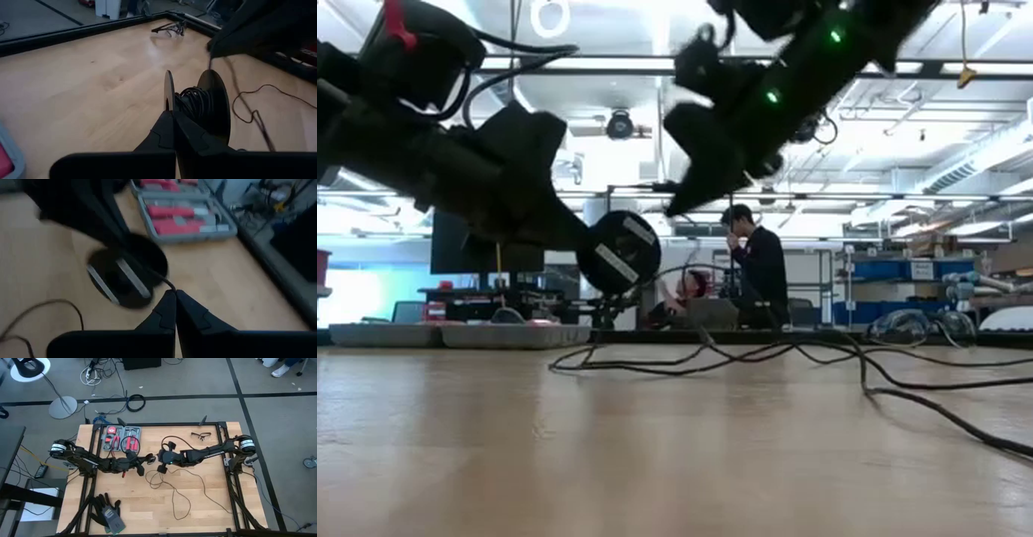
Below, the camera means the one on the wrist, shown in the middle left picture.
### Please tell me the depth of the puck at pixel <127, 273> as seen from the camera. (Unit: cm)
12.8 cm

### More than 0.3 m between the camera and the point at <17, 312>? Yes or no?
no

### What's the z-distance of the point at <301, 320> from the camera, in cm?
29.7 cm

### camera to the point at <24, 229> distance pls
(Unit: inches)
9.7 in

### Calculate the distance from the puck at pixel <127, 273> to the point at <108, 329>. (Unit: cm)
11.3 cm

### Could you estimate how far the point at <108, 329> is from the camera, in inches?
8.0 in

